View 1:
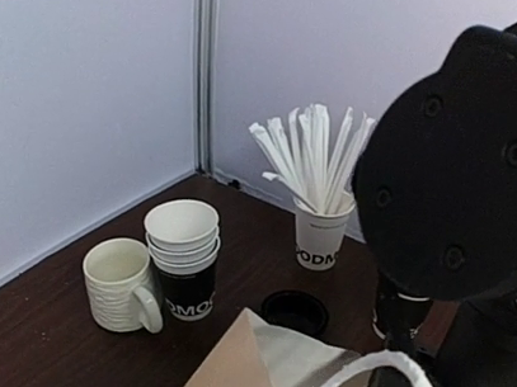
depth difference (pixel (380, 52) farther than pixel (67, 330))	0.11 meters
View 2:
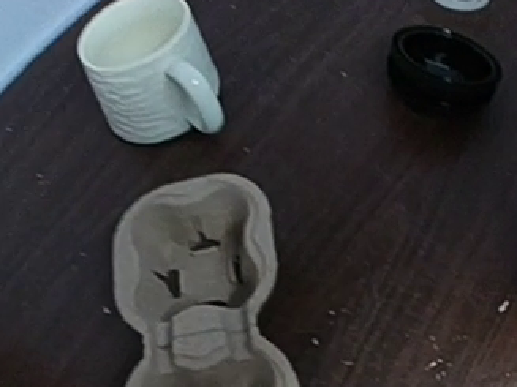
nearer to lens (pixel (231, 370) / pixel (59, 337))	pixel (231, 370)
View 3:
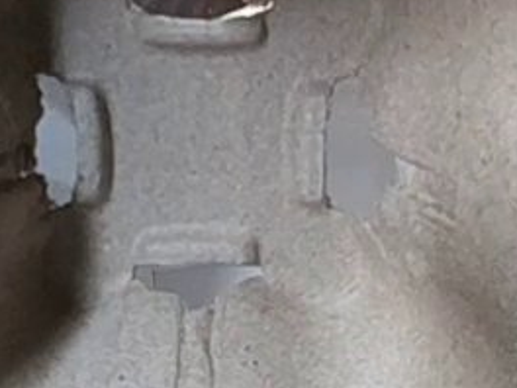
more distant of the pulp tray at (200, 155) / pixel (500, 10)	the pulp tray at (200, 155)
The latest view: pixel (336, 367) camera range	0.10 meters
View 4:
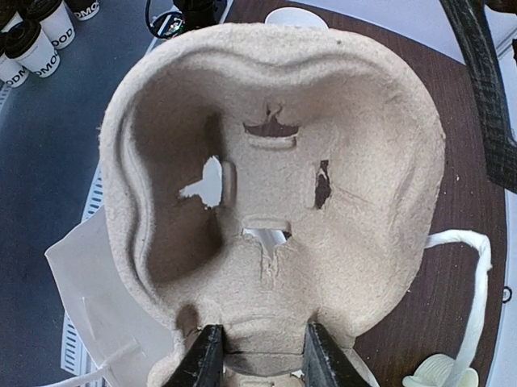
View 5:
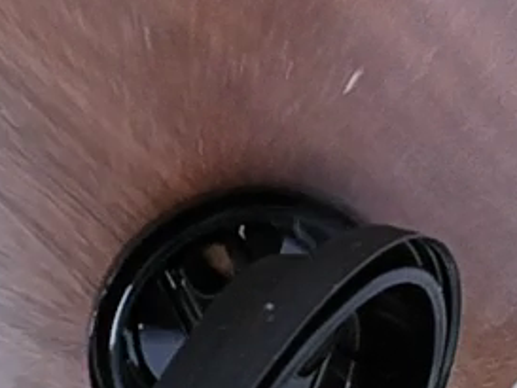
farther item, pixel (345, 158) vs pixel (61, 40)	pixel (345, 158)
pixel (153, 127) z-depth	0.18 meters
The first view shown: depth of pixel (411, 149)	0.11 meters
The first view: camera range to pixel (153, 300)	0.49 meters
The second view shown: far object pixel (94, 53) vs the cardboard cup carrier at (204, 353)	pixel (94, 53)
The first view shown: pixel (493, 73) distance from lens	0.09 meters
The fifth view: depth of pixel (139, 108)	0.18 meters
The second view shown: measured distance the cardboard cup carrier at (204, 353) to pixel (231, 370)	0.02 meters
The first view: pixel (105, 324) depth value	0.52 meters
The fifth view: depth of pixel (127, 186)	0.18 meters
